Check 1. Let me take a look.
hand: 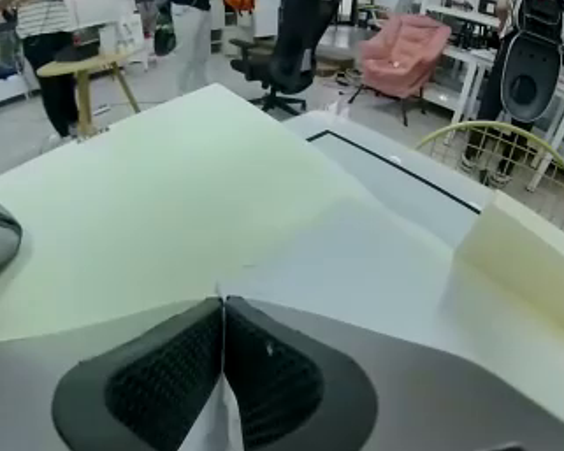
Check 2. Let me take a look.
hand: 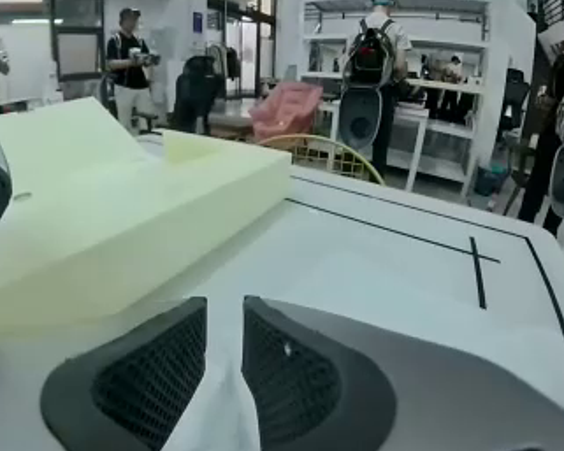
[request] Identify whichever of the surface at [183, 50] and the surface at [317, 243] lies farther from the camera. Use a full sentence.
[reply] Of the surface at [183, 50] and the surface at [317, 243], the one farther from the camera is the surface at [183, 50].
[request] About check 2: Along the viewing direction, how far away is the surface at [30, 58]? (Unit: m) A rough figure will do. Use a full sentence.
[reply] The camera sees the surface at [30, 58] at a depth of 2.3 meters.
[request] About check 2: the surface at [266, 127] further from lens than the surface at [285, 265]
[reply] Yes
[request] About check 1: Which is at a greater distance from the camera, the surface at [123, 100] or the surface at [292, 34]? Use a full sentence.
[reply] Depth comparison of the surface at [123, 100] and the surface at [292, 34]: the farther is the surface at [123, 100].
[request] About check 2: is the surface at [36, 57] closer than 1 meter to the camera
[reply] No
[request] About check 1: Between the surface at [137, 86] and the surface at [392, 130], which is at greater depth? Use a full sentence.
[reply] Checking the surface at [137, 86] against the surface at [392, 130], the farther from the camera turns out to be the surface at [137, 86].
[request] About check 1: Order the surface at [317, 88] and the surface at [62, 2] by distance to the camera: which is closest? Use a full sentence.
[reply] Of the surface at [317, 88] and the surface at [62, 2], nearest the camera position is the surface at [62, 2].
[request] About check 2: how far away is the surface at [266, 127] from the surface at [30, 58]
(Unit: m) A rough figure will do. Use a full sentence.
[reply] The surface at [30, 58] and the surface at [266, 127] are 3.8 meters apart.
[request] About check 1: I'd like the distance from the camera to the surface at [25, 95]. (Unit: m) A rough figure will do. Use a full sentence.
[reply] The surface at [25, 95] is at a depth of 2.2 meters.
